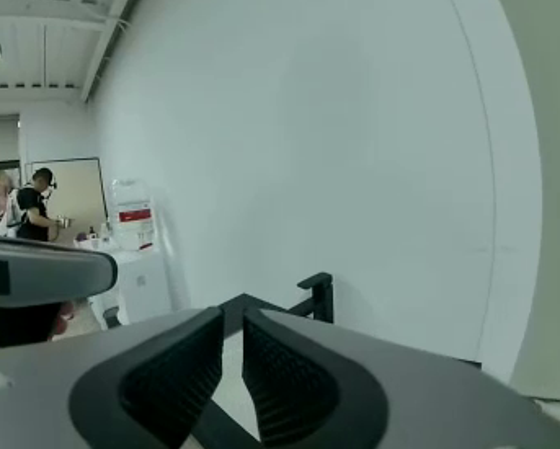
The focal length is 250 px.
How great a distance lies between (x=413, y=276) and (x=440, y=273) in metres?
0.06

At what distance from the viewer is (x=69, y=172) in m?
2.61

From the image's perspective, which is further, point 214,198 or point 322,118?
point 214,198

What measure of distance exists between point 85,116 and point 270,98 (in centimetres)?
372.6

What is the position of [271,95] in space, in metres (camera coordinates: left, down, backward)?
(0.018, -0.411, -0.721)

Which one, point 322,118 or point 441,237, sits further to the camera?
point 322,118

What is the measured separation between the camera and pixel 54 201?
8.130ft

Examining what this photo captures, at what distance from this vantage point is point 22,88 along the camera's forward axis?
2.02m

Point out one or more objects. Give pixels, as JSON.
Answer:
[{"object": "person", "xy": [36, 200]}]

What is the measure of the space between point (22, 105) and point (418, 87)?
179.74 inches

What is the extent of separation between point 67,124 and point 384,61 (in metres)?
4.09

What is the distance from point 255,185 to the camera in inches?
33.61

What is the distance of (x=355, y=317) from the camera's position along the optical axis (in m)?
0.70

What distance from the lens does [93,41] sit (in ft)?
5.72

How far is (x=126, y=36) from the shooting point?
1535 mm

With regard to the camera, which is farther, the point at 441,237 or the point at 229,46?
the point at 229,46

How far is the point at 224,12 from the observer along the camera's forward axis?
2.486 ft

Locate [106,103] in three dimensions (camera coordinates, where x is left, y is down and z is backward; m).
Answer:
(1.972, -1.358, -2.179)
